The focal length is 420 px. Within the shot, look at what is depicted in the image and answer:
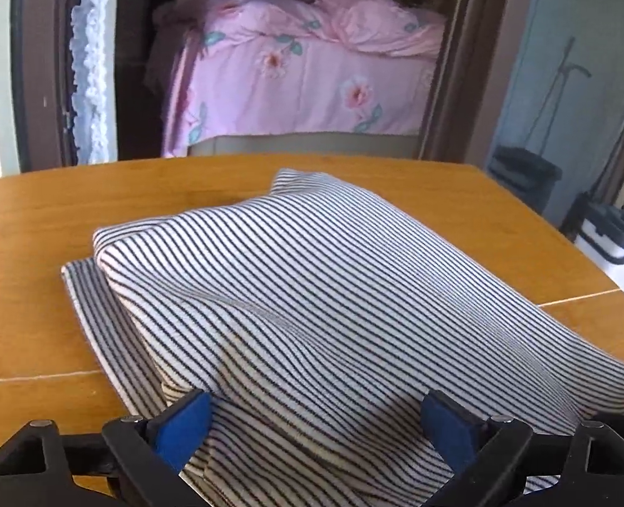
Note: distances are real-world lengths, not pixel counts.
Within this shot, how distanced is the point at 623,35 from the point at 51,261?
1597 millimetres

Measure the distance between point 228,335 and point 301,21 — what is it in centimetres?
113.3

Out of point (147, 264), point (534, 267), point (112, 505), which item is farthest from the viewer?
point (534, 267)

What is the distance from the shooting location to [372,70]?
120.0cm

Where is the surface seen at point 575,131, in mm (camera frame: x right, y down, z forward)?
(922, -457, 1221)

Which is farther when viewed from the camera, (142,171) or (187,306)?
(142,171)

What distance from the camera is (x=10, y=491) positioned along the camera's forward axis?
0.053m

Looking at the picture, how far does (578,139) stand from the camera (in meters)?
1.216

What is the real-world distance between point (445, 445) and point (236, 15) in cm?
110.2

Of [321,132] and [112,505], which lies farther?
[321,132]

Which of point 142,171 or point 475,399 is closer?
point 475,399

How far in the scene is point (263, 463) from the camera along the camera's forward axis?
0.421 feet

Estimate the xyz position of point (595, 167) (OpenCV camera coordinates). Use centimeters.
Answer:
(97.3, -32.7, 118.4)

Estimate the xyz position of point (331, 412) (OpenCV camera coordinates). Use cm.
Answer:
(0.7, 5.6, 13.9)

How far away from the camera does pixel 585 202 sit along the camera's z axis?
4.070 feet

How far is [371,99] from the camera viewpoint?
4.153ft

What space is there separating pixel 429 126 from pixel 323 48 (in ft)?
1.584

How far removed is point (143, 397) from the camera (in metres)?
0.147

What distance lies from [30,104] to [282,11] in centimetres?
79.6

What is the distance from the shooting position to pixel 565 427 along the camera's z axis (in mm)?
163

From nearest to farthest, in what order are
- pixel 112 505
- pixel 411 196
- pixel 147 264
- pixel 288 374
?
pixel 112 505 → pixel 288 374 → pixel 147 264 → pixel 411 196

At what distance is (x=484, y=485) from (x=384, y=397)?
0.087m

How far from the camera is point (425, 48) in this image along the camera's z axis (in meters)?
1.186
